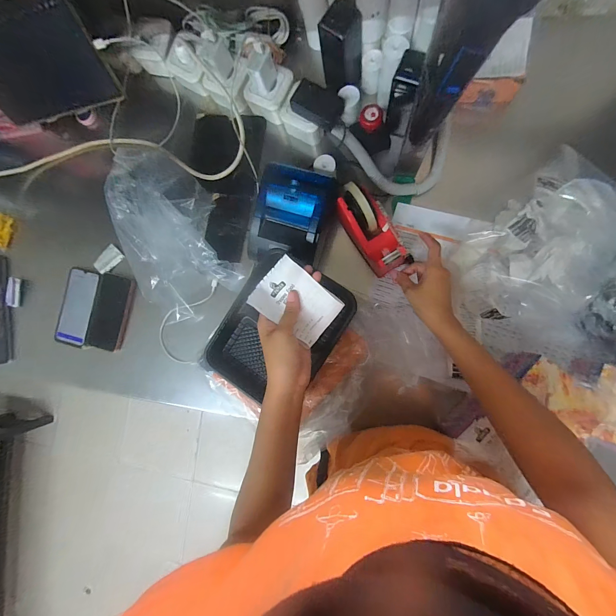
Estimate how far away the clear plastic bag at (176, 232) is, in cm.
59.3
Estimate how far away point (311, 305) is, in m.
0.361
